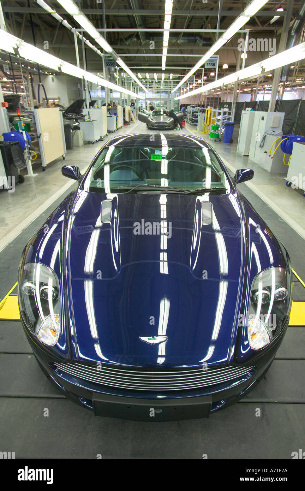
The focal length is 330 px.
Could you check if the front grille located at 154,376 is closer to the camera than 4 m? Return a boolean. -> True
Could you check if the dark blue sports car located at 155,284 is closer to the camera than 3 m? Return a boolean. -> True
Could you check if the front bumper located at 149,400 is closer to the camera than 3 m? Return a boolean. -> True
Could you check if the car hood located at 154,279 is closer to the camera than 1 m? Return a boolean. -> False
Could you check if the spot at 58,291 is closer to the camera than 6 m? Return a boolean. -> True
